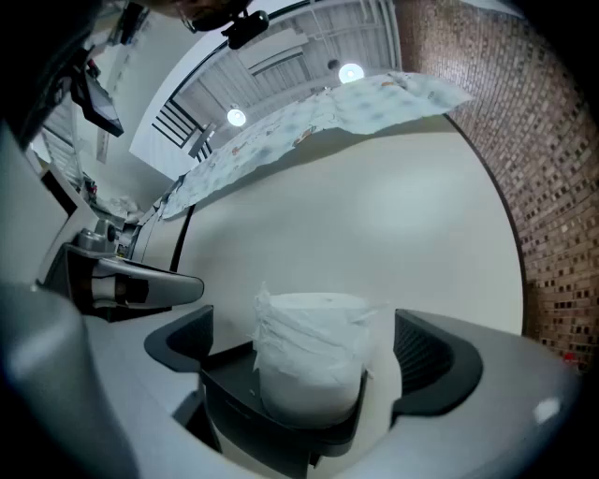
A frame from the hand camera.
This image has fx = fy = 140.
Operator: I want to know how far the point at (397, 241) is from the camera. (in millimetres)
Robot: 154 mm
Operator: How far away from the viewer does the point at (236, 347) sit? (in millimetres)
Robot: 171 mm
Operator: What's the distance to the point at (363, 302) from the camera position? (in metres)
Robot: 0.148 m
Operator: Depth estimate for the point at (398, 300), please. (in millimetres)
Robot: 132 mm
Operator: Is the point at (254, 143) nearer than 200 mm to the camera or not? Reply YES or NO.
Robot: NO
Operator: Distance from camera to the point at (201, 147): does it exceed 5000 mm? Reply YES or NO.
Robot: NO
